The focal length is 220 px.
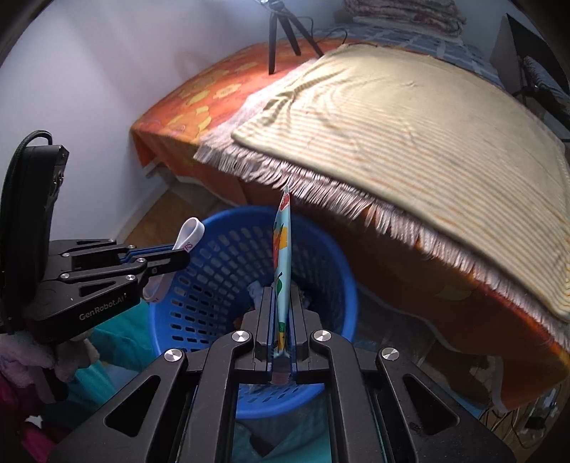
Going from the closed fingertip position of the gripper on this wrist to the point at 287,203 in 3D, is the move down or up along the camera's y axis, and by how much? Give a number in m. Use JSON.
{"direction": "up", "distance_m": 0.055}

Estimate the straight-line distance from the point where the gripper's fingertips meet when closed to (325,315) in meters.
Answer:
0.298

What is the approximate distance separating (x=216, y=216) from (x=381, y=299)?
10.47 inches

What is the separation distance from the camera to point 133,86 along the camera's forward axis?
0.472 metres

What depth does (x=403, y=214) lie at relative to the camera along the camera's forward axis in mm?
165

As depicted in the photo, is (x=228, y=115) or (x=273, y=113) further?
(x=228, y=115)

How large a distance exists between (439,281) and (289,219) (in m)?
0.155

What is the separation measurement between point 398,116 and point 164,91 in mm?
755

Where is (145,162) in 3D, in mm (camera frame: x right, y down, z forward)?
(-484, -265, 645)

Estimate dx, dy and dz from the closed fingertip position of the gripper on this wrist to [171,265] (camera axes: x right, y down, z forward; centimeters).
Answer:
(-9.1, -1.3, 3.4)

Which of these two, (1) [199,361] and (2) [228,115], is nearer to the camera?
(1) [199,361]

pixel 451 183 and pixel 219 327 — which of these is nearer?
pixel 451 183

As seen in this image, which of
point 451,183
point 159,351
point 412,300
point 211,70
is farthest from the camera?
point 211,70

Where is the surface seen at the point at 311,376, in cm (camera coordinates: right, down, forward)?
(1.1, 5.0, 6.6)

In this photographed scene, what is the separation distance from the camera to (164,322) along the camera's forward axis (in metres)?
0.247

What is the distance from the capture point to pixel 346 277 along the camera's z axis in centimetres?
20.5

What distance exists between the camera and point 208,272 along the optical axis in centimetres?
33.8

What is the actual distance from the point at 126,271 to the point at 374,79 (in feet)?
1.346

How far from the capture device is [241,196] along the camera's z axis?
36.3 centimetres

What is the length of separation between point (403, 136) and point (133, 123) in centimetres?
77.9

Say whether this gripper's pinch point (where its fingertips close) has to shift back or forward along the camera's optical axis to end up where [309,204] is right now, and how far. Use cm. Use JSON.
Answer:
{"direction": "forward", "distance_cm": 7.2}

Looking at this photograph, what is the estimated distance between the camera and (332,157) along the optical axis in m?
0.206

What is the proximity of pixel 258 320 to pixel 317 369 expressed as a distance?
3.5 cm

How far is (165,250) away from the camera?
17.1 centimetres

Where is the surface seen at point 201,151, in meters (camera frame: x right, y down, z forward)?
(-0.116, -0.126, 0.291)

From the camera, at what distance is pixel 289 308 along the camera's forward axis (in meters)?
0.101

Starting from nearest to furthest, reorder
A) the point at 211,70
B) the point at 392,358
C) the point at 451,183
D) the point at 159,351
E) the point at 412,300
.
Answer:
the point at 392,358 → the point at 451,183 → the point at 159,351 → the point at 412,300 → the point at 211,70
